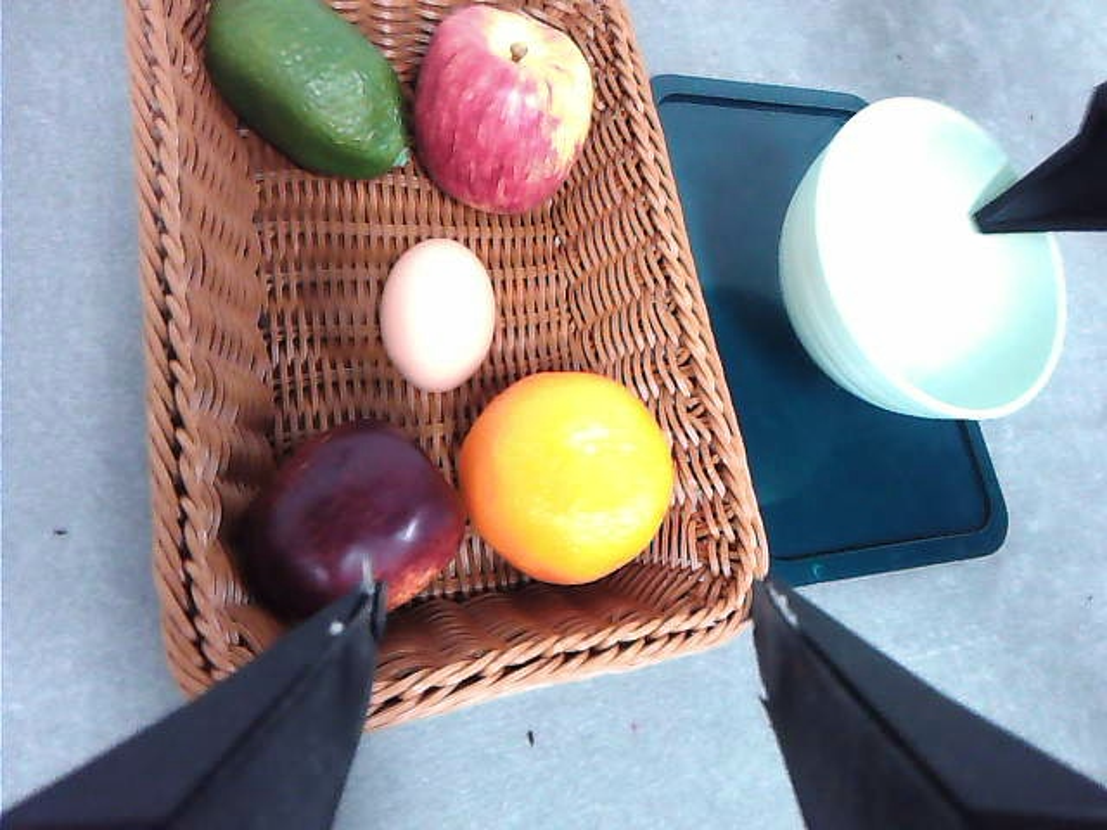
1. which is deeper the dark red fruit or the basket
Given the dark red fruit and the basket, the farther one from the lens is the basket.
2. How wide is the egg, for grasping purposes? Use mm.
A gripper closing on the egg needs an opening of about 43 mm.
3. How far away from the viewer does the avocado sit? Use mm.
The avocado appears at a camera distance of 286 mm.
4. How wide is the dark red fruit, so I know how far to open the claw? Use mm.
The estimated width of the dark red fruit is 65 mm.
